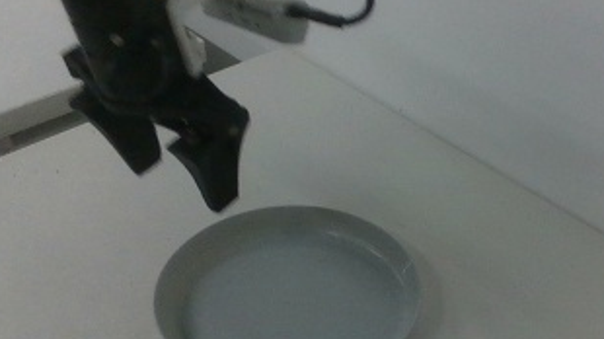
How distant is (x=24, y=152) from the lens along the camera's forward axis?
30.36 inches

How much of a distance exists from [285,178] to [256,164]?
0.031m

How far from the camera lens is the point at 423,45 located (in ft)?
2.560

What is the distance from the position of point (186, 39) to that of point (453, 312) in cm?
26.4

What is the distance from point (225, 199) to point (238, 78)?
28.5cm

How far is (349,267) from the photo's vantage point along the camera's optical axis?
65.5 centimetres

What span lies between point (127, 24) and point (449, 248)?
1.005 feet

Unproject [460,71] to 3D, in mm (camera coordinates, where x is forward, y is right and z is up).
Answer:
(755, 137, 85)

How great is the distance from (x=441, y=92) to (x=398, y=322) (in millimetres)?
255

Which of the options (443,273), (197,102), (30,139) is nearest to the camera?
(197,102)

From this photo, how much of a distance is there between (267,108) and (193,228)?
170mm

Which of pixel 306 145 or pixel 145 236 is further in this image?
pixel 306 145

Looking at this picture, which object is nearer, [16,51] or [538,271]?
[538,271]

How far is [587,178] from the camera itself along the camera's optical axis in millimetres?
686

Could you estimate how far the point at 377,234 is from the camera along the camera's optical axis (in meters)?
0.666

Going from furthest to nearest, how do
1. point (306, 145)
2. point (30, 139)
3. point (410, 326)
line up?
point (30, 139)
point (306, 145)
point (410, 326)

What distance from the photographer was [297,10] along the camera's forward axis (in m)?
0.594

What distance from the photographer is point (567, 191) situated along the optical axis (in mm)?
710

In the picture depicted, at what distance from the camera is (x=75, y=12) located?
48.6 cm

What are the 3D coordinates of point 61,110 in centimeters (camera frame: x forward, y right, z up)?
(85.8, -22.0, 5.4)

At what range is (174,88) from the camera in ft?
1.729

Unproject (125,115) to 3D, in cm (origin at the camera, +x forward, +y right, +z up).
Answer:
(54.6, -10.4, 3.2)
